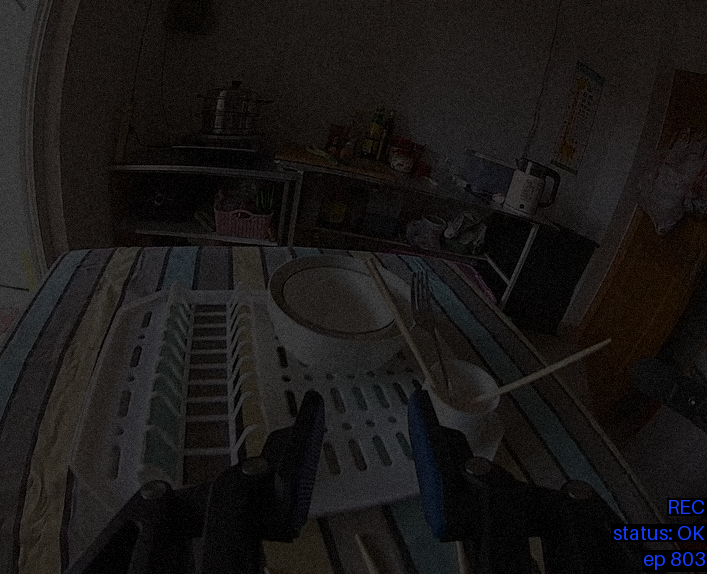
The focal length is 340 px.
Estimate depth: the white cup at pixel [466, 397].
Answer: about 28.6 cm
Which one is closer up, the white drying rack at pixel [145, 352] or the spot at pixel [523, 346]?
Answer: the white drying rack at pixel [145, 352]
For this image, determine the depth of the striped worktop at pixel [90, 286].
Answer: about 37.7 cm
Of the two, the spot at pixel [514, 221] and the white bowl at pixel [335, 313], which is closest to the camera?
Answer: the white bowl at pixel [335, 313]
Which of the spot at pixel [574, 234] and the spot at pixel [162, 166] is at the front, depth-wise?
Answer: the spot at pixel [162, 166]
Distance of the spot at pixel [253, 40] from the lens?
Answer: about 121.3 cm
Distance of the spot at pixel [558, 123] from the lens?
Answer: about 149.5 cm
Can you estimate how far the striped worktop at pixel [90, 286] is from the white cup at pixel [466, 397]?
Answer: about 49.2 cm
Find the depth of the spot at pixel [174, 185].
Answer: about 118.4 cm
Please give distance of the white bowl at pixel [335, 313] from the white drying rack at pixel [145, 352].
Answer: about 20.8 cm
